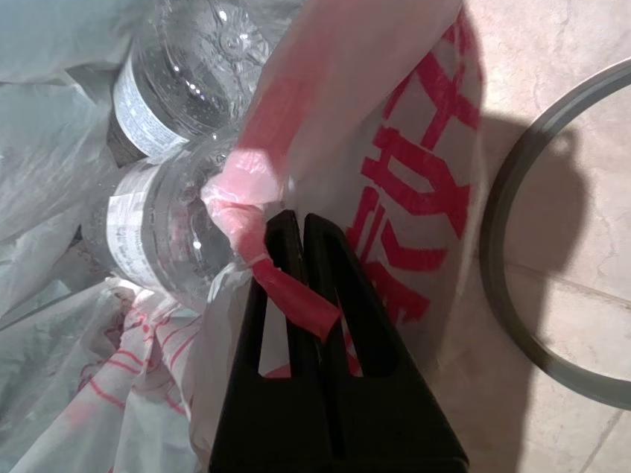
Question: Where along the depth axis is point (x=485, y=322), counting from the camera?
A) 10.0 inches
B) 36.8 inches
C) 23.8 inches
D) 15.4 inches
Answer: D

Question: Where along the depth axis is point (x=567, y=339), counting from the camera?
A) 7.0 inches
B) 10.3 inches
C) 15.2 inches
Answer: C

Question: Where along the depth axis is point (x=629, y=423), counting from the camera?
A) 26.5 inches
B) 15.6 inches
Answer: B

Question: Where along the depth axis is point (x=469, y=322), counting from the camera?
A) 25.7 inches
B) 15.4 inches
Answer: B

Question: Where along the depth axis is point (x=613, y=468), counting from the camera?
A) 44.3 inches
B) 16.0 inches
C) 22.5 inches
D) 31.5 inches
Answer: B

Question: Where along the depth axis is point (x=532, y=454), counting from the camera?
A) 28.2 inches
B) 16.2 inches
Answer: B

